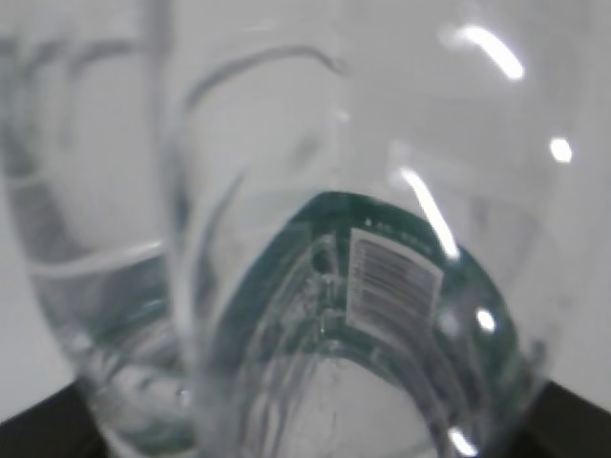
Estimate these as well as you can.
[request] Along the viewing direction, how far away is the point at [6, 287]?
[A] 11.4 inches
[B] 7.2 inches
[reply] A
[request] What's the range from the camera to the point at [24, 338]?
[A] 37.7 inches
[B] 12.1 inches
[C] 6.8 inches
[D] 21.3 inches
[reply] B
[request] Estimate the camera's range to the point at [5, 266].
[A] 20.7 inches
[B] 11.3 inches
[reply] B
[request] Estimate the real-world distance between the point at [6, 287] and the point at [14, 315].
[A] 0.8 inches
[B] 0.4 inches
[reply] A
